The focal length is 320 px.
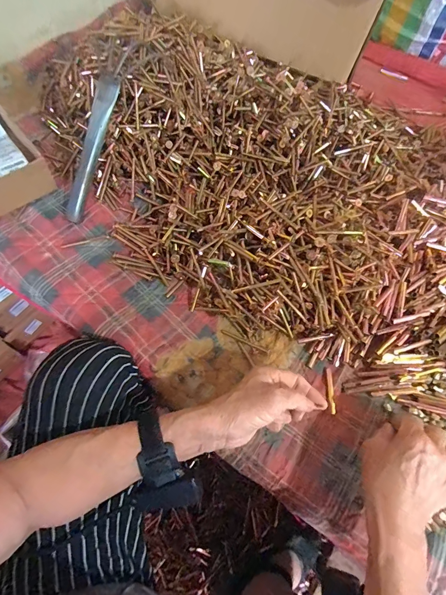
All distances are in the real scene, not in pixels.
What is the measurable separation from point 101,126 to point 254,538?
814mm

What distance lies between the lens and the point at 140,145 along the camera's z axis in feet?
1.799

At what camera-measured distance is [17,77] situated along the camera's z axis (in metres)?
0.577

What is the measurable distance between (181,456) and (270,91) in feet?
1.899

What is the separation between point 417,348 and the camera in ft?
1.362

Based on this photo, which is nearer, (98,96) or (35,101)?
(98,96)

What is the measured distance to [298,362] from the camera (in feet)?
1.413

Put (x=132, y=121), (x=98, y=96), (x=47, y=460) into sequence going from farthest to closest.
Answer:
(x=132, y=121) → (x=98, y=96) → (x=47, y=460)

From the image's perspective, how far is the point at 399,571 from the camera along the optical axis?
0.877 ft

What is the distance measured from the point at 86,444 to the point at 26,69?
26.27 inches

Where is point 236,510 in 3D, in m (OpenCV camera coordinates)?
(0.029, 0.449, 0.670)

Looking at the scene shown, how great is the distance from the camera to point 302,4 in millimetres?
597

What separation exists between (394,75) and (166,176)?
25.88 inches

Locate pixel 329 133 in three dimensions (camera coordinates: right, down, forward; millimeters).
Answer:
(193, -296, 573)

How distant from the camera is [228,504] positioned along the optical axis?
0.675 m

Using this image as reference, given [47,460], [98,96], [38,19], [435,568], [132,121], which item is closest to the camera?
[47,460]

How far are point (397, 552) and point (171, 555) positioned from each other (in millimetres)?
543

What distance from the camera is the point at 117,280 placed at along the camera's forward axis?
46.4cm

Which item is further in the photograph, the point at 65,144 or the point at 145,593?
the point at 65,144

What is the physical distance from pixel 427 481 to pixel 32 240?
1.895ft

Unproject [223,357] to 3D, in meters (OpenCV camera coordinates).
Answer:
(0.001, 0.081, 0.428)

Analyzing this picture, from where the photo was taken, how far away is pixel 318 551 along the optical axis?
0.636m

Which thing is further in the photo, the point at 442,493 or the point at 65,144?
the point at 65,144
